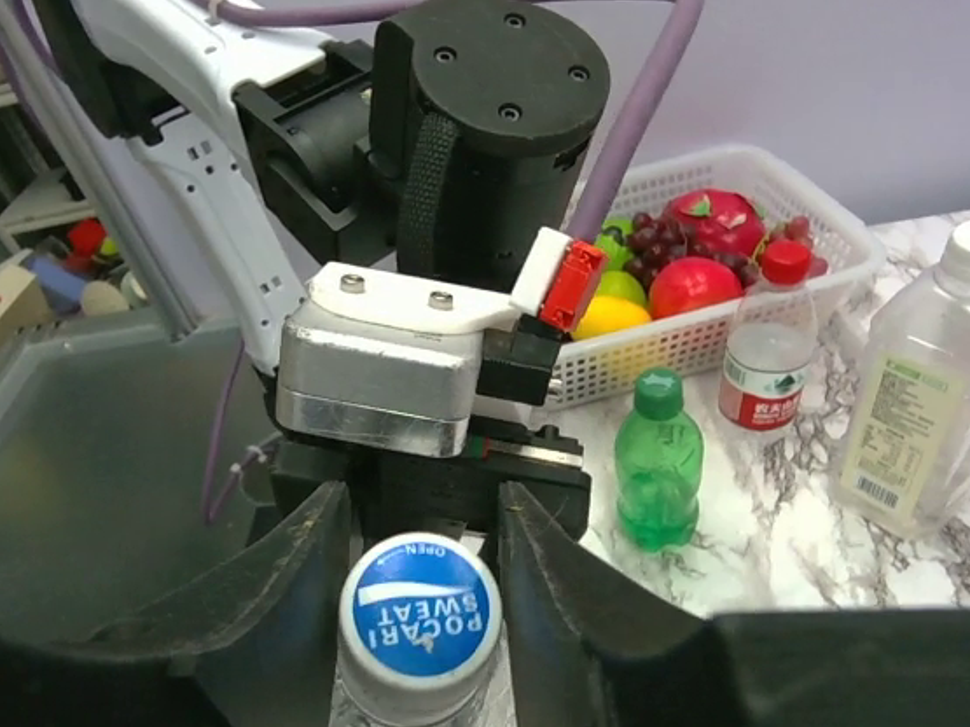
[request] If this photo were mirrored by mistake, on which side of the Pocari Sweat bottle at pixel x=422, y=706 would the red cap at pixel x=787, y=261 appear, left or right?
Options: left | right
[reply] left
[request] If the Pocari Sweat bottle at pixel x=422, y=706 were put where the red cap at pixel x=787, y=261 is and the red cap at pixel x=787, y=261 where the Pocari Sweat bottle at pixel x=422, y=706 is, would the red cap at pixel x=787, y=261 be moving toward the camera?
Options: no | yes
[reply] yes
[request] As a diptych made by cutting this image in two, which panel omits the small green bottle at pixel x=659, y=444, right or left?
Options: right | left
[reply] left
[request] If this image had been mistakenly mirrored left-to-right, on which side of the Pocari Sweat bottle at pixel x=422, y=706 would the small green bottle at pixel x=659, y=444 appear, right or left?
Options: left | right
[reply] left
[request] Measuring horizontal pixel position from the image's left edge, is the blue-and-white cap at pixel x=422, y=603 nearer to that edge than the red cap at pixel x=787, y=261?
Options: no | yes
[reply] yes
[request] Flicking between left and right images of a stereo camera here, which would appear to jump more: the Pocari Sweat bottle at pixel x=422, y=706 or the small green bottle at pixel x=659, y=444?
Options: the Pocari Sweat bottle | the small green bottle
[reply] the Pocari Sweat bottle
